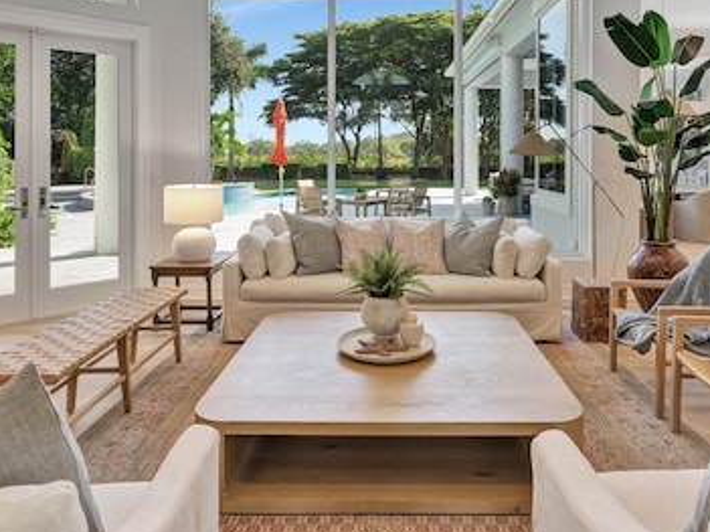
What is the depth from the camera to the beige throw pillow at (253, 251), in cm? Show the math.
Edge pixels: (258, 223), (250, 280)
True size across the view ≈ 38.2 cm
Size in the image = √((258 - 250)² + (280 - 223)²) = 58 px
Focal length ≈ 670 px
Depth = focal length · true size / size in the image = 670 · 38.2 / 58 = 441.3 cm
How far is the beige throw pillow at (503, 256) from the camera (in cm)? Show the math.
Edge pixels: (507, 234), (503, 278)
True size across the view ≈ 30.2 cm
Size in the image = √((507 - 503)² + (278 - 234)²) = 44 px
Depth = focal length · true size / size in the image = 670 · 30.2 / 44 = 459.9 cm
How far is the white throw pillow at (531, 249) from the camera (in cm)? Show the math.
Edge pixels: (528, 226), (528, 278)
True size across the view ≈ 35.1 cm
Size in the image = 278 - 226 = 52 px
Depth = focal length · true size / size in the image = 670 · 35.1 / 52 = 452.2 cm
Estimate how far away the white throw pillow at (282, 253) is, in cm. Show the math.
Edge pixels: (280, 234), (280, 278)
True size across the view ≈ 30.2 cm
Size in the image = 278 - 234 = 44 px
Depth = focal length · true size / size in the image = 670 · 30.2 / 44 = 459.9 cm
